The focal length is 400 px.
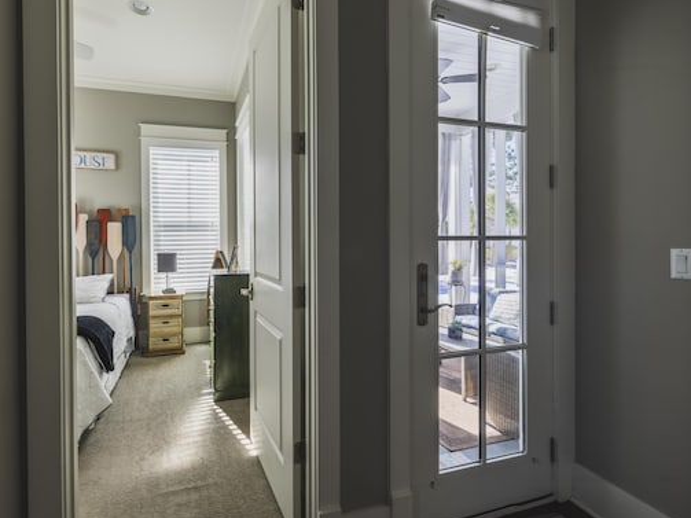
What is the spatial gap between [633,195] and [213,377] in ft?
9.35

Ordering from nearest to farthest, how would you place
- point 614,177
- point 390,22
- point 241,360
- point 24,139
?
1. point 24,139
2. point 390,22
3. point 614,177
4. point 241,360

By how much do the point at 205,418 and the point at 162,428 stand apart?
0.93 ft

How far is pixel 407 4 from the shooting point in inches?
61.4

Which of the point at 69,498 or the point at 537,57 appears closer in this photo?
the point at 69,498

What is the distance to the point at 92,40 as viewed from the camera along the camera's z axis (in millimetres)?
3350

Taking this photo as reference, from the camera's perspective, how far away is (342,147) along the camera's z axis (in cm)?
150

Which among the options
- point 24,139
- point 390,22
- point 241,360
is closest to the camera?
point 24,139

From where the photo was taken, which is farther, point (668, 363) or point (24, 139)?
point (668, 363)

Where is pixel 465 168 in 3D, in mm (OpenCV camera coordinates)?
(502, -389, 1759)

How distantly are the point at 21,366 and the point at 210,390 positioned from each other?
2.33 metres

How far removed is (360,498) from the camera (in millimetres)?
1563

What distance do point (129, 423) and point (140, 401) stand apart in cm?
39

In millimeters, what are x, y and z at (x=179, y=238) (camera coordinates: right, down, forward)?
(-1999, -247, 4638)

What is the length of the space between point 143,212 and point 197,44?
197 cm

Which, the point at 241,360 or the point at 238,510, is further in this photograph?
the point at 241,360

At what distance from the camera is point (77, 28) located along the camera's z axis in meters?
3.08

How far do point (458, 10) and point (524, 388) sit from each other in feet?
5.40

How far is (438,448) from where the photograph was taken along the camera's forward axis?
1.72 m

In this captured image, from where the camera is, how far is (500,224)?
6.04 feet

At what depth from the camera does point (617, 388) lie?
6.05 feet

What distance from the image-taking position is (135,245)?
4.41m

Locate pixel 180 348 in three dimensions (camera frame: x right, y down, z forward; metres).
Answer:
(-1.82, 0.98, 4.29)
